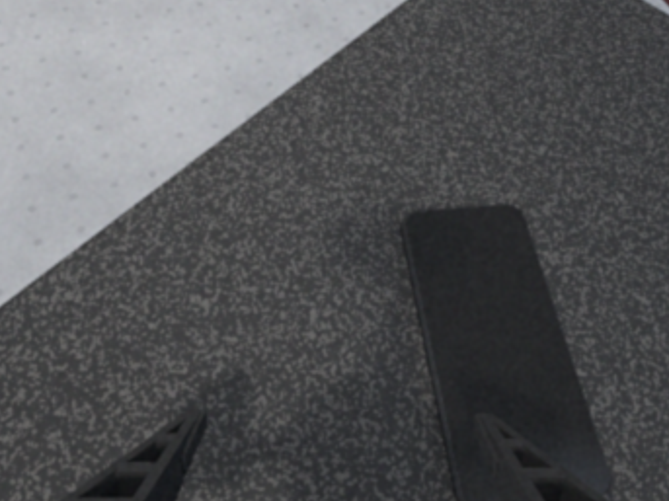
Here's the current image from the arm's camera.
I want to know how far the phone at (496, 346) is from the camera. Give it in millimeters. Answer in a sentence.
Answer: Measured from the camera, the phone at (496, 346) is 214 mm away.
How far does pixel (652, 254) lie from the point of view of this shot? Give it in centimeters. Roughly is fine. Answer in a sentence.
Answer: The z-distance from the camera to pixel (652, 254) is 25 cm.
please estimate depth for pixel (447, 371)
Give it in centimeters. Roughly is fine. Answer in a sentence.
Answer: From the lens, pixel (447, 371) is about 21 cm away.
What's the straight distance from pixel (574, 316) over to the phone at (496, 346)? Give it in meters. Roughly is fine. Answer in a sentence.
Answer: In the real scene, pixel (574, 316) and the phone at (496, 346) are separated by 0.05 m, point to point.
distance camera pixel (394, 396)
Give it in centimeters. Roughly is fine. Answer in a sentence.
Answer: Seen from the camera, pixel (394, 396) lies at a depth of 21 cm.
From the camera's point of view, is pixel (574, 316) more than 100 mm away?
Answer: yes
